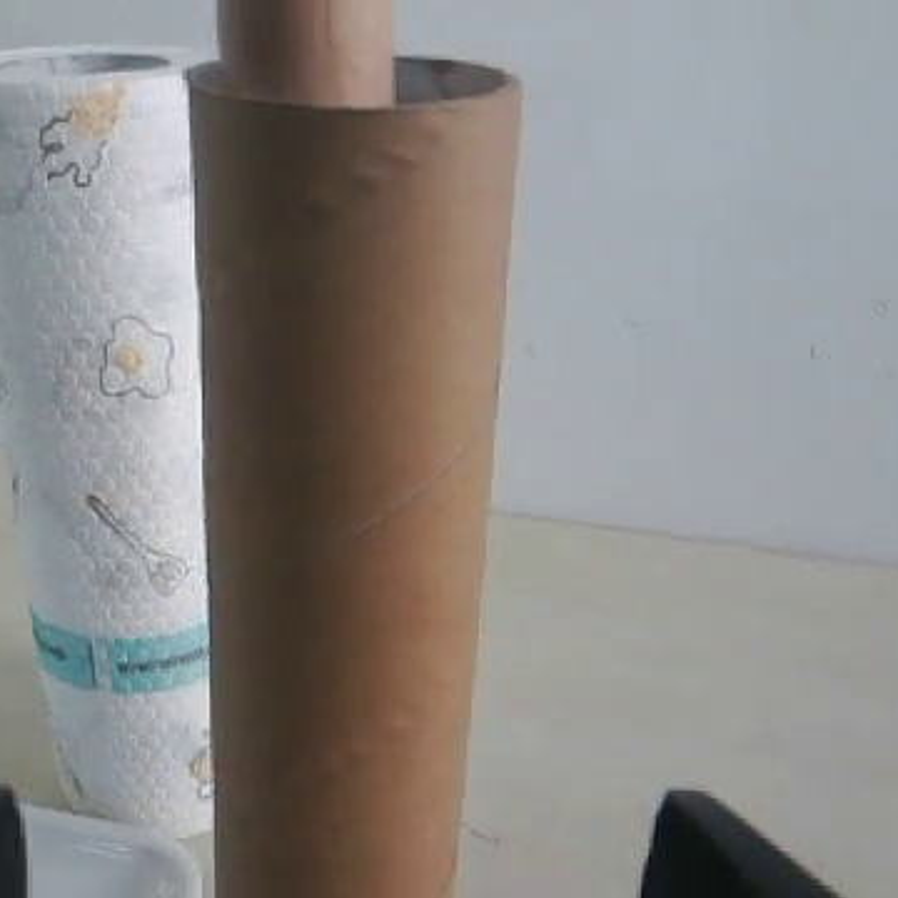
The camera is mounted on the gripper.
From the end effector fingertips to the embossed roll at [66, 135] it is 25.0 cm.
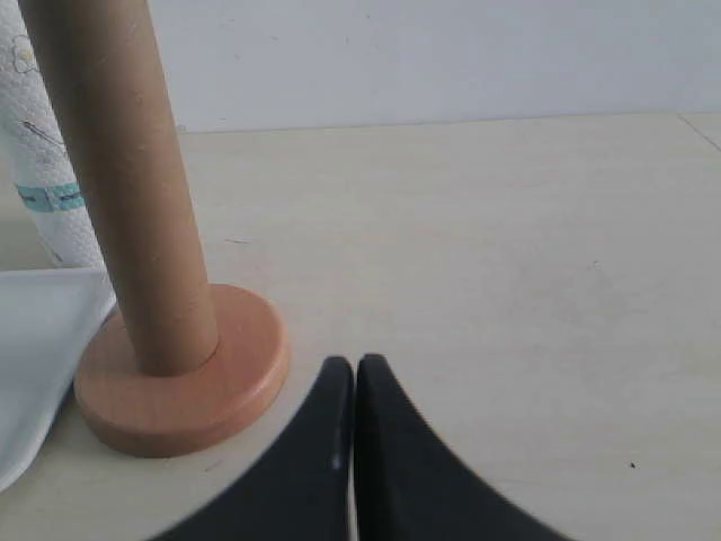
From the end effector fingertips to the cardboard tube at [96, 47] it is 18.5 cm.
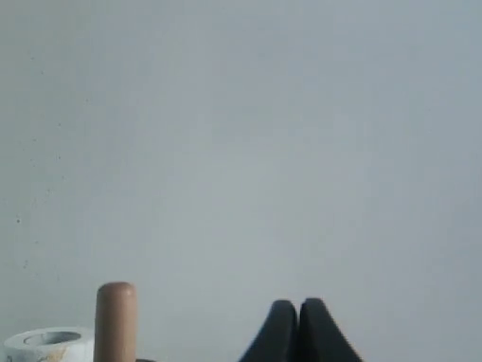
From the end effector fingertips to the embossed roll at [47, 360] it is 38.1 cm.
